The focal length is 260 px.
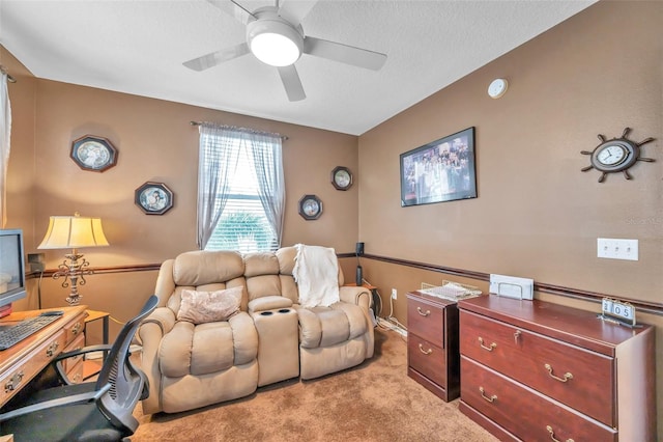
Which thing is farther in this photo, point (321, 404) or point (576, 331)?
point (321, 404)

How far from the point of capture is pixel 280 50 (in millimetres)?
1468

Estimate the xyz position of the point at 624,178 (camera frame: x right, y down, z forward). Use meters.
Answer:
(1.66, -0.24, 1.48)

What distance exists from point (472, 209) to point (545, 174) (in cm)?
60

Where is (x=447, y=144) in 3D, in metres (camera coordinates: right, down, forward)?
(1.13, -0.74, 2.55)

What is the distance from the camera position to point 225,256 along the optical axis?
264cm

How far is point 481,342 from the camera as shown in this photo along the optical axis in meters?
1.70

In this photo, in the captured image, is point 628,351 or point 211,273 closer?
point 628,351

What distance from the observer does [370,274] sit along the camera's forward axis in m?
3.71

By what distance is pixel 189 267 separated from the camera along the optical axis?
2445 millimetres

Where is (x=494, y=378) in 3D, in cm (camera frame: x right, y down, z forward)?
(101, 97, 162)

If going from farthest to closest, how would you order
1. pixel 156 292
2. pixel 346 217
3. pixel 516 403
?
1. pixel 346 217
2. pixel 156 292
3. pixel 516 403

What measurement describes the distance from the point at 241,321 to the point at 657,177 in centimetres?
274

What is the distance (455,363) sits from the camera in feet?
6.48

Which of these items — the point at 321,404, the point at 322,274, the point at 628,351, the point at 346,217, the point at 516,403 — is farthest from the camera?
the point at 346,217

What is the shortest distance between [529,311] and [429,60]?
6.61ft

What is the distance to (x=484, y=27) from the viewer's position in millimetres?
1804

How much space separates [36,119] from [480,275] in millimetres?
4190

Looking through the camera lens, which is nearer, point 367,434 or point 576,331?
point 576,331

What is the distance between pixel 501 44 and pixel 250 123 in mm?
2645

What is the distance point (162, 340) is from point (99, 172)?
6.22 feet

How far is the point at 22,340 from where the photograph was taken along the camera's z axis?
1244 millimetres

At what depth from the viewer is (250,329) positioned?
6.54ft
